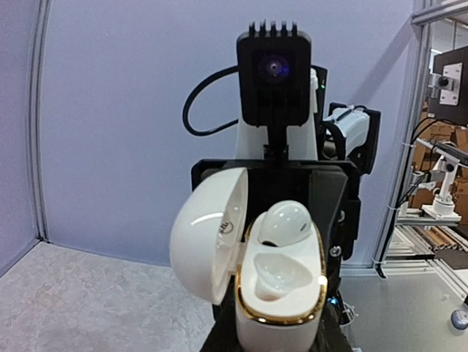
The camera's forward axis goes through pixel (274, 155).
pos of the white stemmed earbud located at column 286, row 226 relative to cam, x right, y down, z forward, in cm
(0.3, 2.0, 8.6)

